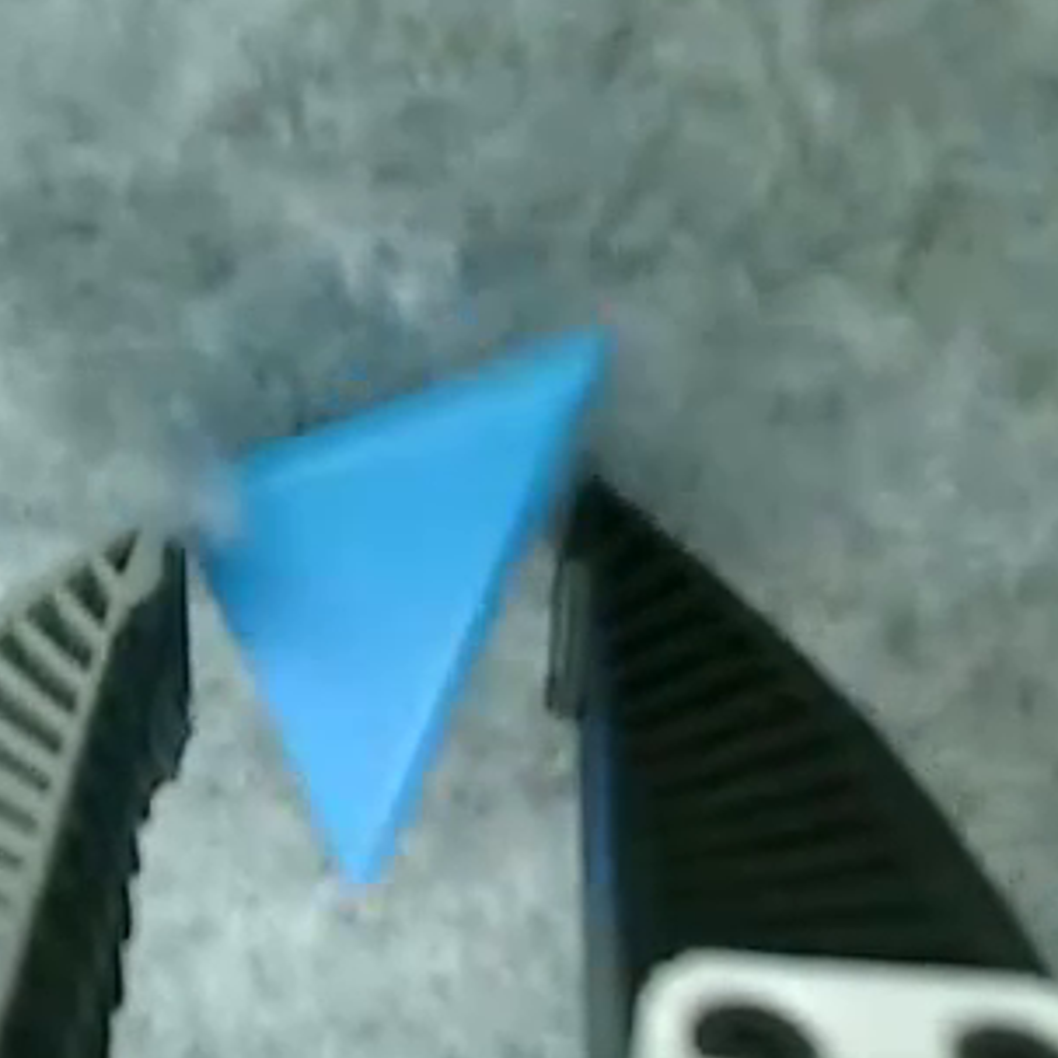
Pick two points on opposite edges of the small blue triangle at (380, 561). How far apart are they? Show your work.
Physical size ≈ 2.0 cm
Edge pixels: (236, 495), (490, 612)
Size in pixels = √((490 − 236)² + (612 − 495)²) = 280 px
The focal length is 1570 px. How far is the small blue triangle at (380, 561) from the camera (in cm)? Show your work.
Depth = focal length × physical size / size in pixels = 1570 × 2.0 / 280 = 11.2 cm
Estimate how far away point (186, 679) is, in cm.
12.0
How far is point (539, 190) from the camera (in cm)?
10.9
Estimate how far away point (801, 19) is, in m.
0.105
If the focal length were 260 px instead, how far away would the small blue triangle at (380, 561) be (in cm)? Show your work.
Depth = focal length × physical size / size in pixels = 260 × 2.0 / 280 = 1.9 cm
